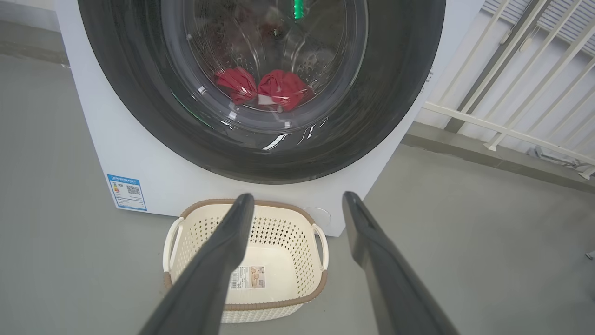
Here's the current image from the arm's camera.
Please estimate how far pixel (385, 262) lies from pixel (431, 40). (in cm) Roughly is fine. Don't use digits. Thirty-six centimetres.
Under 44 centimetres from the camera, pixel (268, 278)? No.
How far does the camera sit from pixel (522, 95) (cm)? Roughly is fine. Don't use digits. One hundred thirty-two centimetres.
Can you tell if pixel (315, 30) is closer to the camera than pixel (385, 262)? No.
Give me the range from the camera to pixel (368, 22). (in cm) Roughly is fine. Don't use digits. Thirty-three centimetres.
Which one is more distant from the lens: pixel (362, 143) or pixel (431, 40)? Pixel (362, 143).
